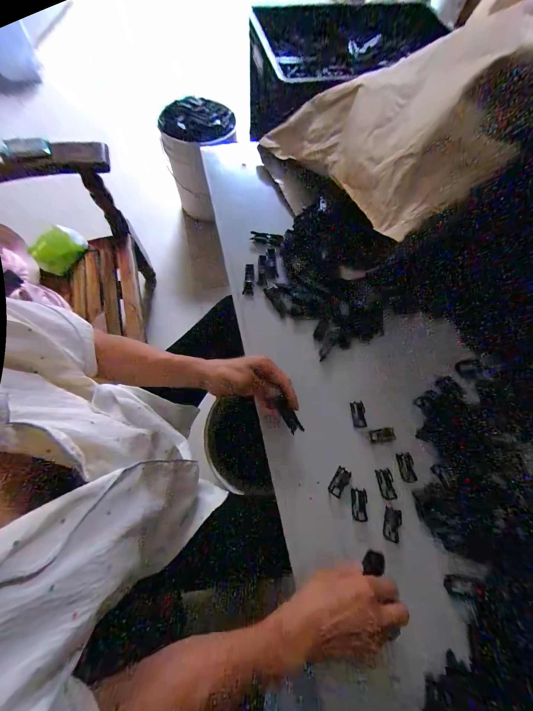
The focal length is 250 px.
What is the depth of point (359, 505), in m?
0.340
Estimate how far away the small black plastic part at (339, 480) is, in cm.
35.4
